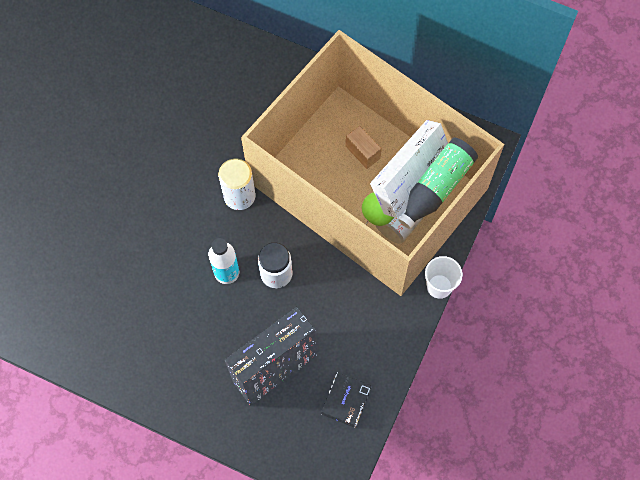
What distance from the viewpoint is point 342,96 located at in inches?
90.38

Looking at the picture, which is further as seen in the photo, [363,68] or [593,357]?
[593,357]

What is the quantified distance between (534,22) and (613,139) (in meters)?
1.121

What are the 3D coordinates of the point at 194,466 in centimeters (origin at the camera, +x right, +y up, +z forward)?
(-32.6, -58.8, 275.9)

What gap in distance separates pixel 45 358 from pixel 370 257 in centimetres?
67.4

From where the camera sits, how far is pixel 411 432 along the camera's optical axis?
9.139 feet

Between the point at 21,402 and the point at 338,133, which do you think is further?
the point at 21,402

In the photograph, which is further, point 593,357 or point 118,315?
point 593,357

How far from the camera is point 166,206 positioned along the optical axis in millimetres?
2215

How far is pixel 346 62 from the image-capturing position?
218.2 cm

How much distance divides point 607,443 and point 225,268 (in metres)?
1.264

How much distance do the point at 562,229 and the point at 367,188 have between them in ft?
3.126

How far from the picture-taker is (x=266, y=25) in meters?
2.527

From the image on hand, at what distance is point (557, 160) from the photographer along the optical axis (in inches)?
119.93

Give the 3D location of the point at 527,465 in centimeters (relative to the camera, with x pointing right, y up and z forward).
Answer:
(53.8, -58.4, 275.5)

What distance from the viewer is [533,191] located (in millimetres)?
3014

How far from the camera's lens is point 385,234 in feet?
7.116
